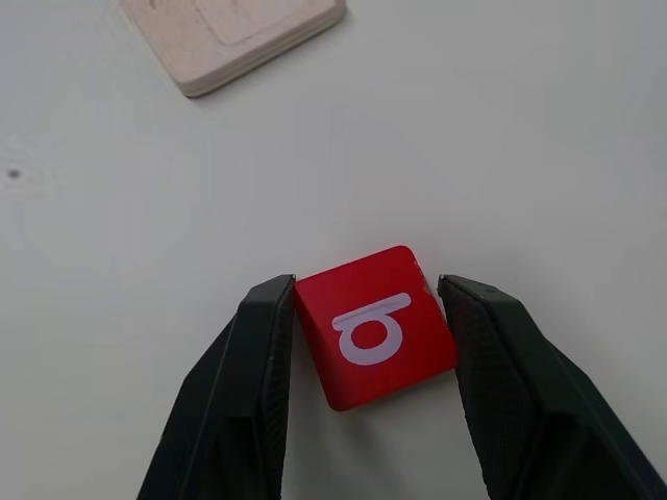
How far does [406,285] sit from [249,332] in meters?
0.041

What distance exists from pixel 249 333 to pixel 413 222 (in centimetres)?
6.3

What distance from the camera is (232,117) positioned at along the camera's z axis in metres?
0.126

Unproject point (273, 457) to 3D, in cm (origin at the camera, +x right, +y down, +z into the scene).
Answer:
(-0.9, 3.5, 6.9)

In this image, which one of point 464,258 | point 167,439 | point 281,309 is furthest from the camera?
point 464,258

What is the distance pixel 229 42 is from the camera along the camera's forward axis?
12.8cm

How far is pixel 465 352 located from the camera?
0.086 metres

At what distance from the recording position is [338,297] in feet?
0.316

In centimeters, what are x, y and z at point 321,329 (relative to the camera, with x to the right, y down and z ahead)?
(-0.2, 1.8, 9.4)

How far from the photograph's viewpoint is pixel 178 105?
128 millimetres

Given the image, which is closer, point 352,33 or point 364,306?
point 364,306

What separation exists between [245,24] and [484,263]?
103mm

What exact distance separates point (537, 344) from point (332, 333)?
4.2cm

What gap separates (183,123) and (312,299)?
0.233ft

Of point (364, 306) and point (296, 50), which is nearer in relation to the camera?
point (364, 306)

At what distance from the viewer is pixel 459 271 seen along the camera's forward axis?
11.2 centimetres

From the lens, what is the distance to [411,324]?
93 mm

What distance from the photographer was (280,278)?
101 millimetres

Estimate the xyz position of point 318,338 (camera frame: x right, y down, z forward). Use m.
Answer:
(-0.002, 0.020, 0.094)

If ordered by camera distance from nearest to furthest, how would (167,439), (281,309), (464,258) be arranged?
(167,439), (281,309), (464,258)

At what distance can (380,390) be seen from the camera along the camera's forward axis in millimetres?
87

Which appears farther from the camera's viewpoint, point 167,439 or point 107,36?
point 107,36

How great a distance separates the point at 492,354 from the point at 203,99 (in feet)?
0.359
